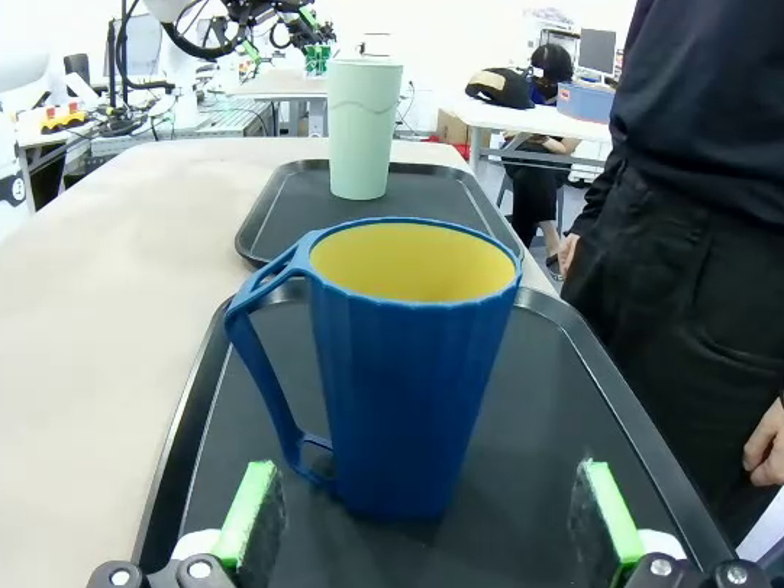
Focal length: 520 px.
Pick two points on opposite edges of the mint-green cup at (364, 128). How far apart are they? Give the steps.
Physical size ≈ 7.2 cm
Edges: (329, 128), (393, 128)
Apparent size = 393 - 329 = 64 px
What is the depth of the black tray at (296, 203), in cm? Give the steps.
Physical size ≈ 27.2 cm
Edges: (250, 213), (495, 207)
Apparent size = √((495 - 250)² + (213 - 207)²) = 245 px
Depth = focal length · physical size / apparent size = 520 · 27.2 / 245 = 57.7 cm
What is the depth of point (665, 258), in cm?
42.5
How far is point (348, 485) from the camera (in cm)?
22.0
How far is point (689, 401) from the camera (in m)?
0.416
